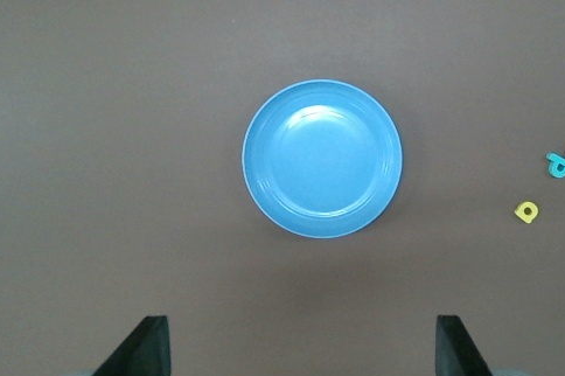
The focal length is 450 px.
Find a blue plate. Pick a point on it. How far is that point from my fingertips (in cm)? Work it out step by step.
Where the fingertips would meet: at (304, 325), depth ≈ 16.4 cm
Blue plate: at (322, 146), depth ≈ 57.5 cm
Forward = object depth - fingertip depth = 57.5 - 16.4 = 41.1 cm
Right of the fingertips ≈ -0.2 cm
Down from the fingertips ≈ -7.3 cm
Distance = sqrt(forward^2 + right^2 + down^2) = sqrt(41.1^2 + (-0.2)^2 + (-7.3)^2) = 41.7 cm
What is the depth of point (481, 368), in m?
0.116
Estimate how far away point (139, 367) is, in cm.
12.7
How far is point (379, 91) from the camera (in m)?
0.576
